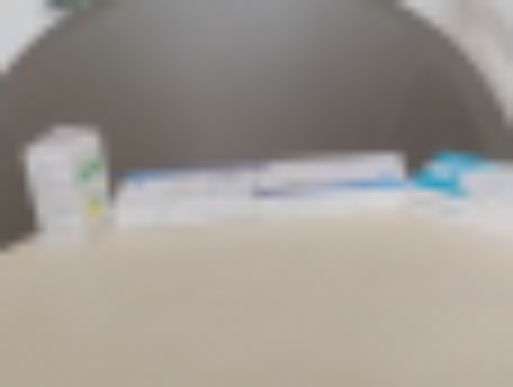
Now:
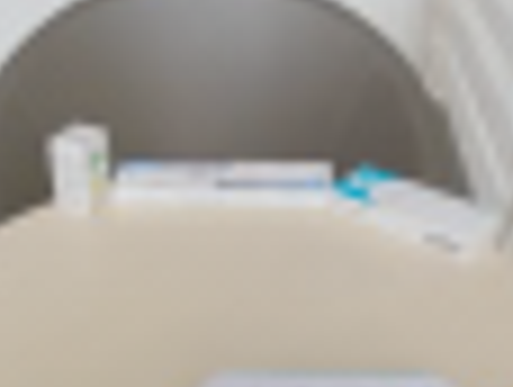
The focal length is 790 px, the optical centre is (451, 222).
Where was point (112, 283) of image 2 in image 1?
[118, 332]
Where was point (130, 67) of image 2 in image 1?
[138, 81]
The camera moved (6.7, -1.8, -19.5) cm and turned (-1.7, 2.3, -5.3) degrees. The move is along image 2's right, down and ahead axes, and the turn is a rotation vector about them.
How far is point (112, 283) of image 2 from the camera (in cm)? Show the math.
Same point in image 1: (118, 332)
Lens distortion: too large to triangulate
Estimated depth ≈ 63.5 cm
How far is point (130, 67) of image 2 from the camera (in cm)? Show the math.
Same point in image 1: (138, 81)
Lens distortion: too large to triangulate
Estimated depth ≈ 128.8 cm
